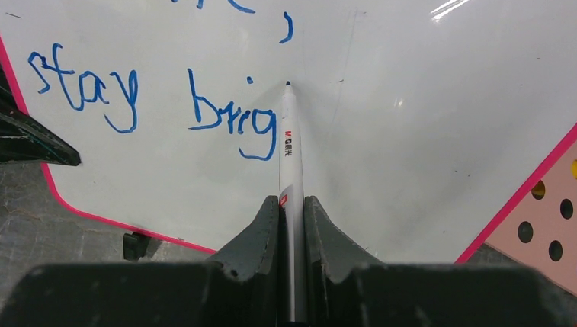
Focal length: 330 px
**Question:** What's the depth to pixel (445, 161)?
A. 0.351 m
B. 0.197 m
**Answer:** B.

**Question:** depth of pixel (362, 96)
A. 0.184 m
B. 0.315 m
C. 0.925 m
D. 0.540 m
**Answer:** A.

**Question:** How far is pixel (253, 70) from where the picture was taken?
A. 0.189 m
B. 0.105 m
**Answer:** A.

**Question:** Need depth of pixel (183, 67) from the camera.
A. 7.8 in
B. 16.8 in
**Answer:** A.

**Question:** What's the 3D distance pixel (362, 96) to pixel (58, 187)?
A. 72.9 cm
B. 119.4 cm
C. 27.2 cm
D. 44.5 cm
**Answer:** C.

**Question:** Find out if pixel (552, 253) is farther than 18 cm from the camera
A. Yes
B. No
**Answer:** A.

